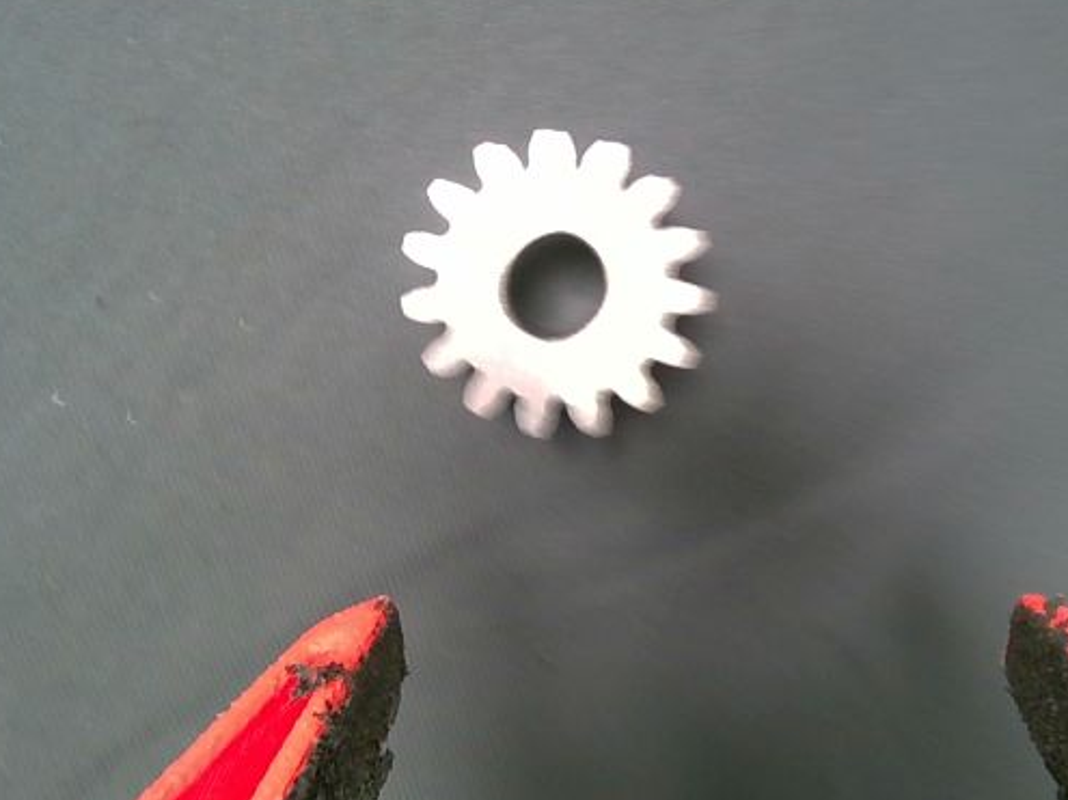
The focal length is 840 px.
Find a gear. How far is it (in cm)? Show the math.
Location: (549, 195)
Endpoints: (432, 283), (691, 283)
Apparent size = 691 - 432 = 259 px
Actual size ~ 3.6 cm
Distance = focal length * actual size / apparent size = 840 * 3.6 / 259 = 11.7 cm
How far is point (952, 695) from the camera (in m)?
0.158
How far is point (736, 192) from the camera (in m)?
0.141
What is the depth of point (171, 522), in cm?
14.3
